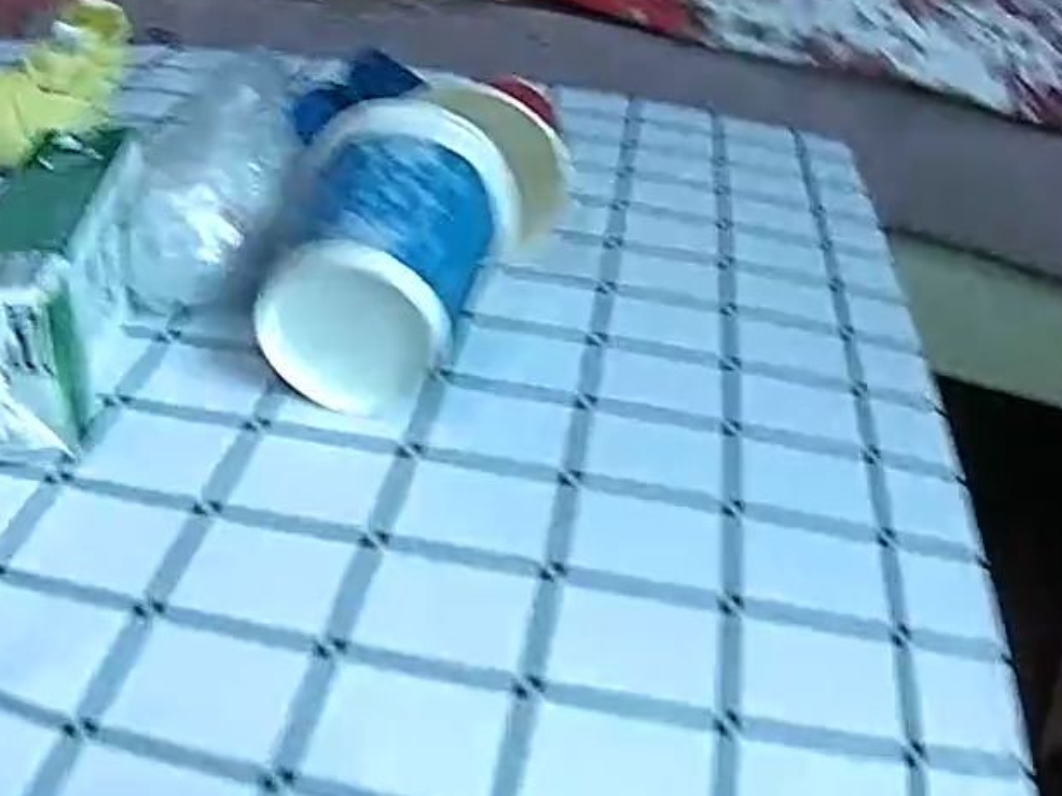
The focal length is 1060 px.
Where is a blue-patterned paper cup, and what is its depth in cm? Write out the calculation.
Position in the image: (412, 200)
Opposite edges: (303, 210), (464, 302)
Span in the image = √((464 − 303)² + (302 − 210)²) = 185 px
True span ≈ 5.3 cm
Depth = focal length × true span ÷ span in the image = 1060 × 5.3 ÷ 185 = 30.4 cm
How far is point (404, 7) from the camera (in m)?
0.590
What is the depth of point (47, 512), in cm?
27.0
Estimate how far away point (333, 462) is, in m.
0.290
